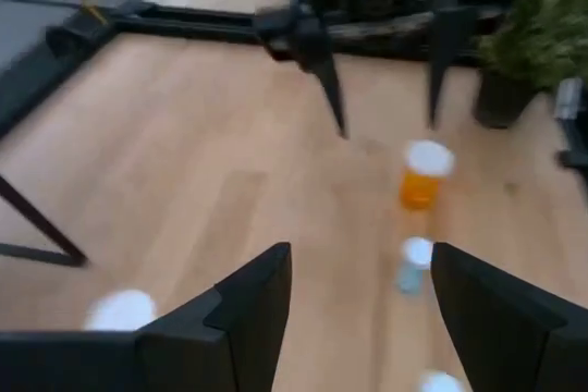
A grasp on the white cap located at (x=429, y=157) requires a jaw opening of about 4.6 cm.
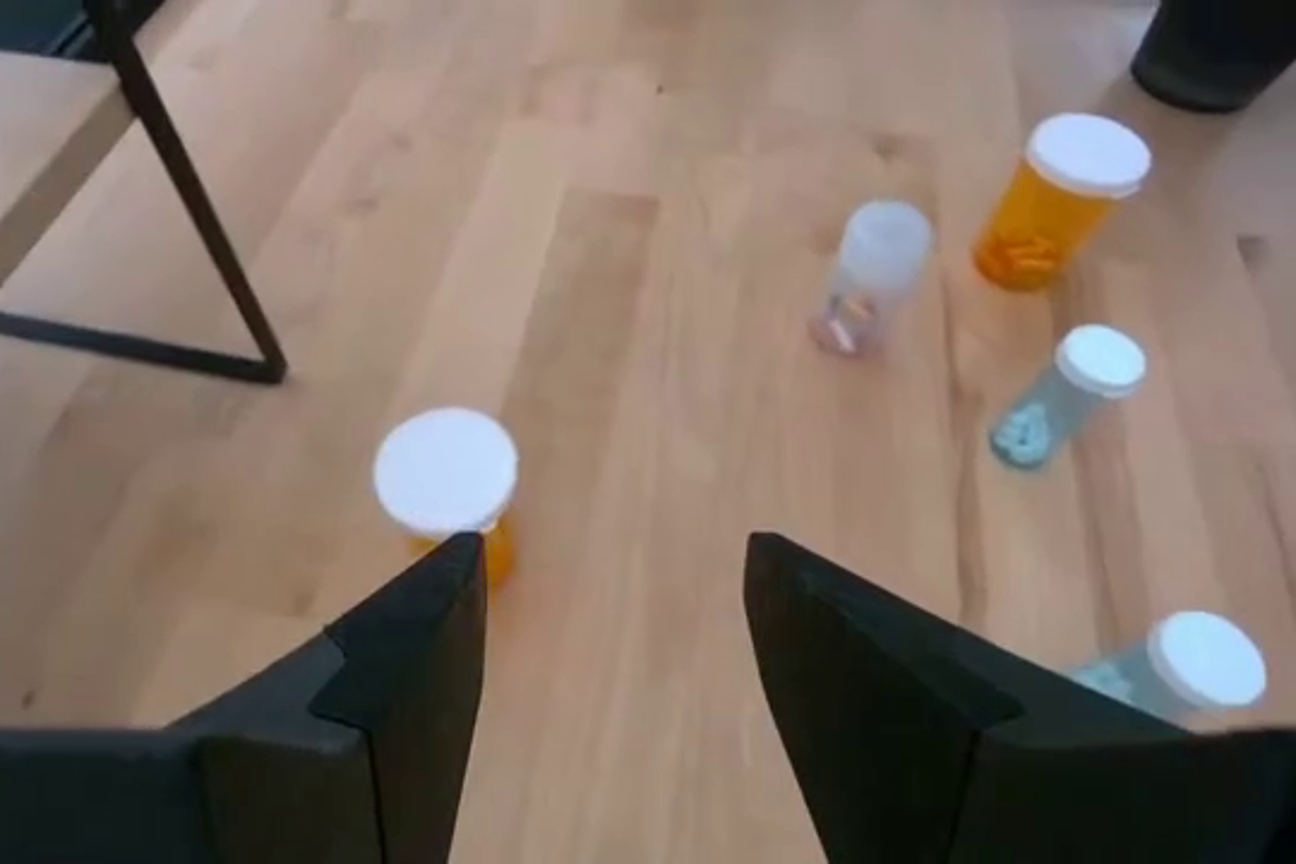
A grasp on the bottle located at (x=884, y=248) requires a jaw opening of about 3.1 cm.
